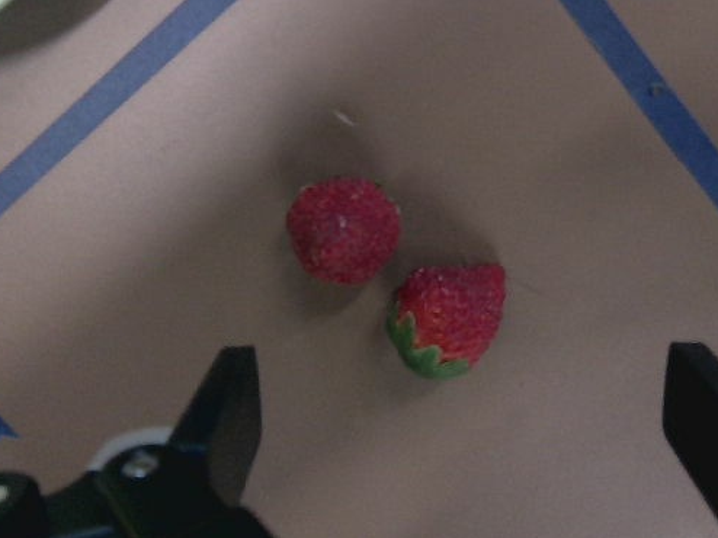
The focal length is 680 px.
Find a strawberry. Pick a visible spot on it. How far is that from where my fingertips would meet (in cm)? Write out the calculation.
Where the fingertips would meet: at (459, 370), depth: about 15.9 cm
Strawberry: at (445, 317), depth: about 18.3 cm
Ahead = object depth - fingertip depth = 18.3 - 15.9 = 2.4 cm
Right of the fingertips: about -0.2 cm
Down from the fingertips: about -0.8 cm
Distance = sqrt(ahead^2 + right^2 + down^2) = sqrt(2.4^2 + (-0.2)^2 + (-0.8)^2) = 2.5 cm
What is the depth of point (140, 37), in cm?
19.9
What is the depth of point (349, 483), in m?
0.228
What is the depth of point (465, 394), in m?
0.218
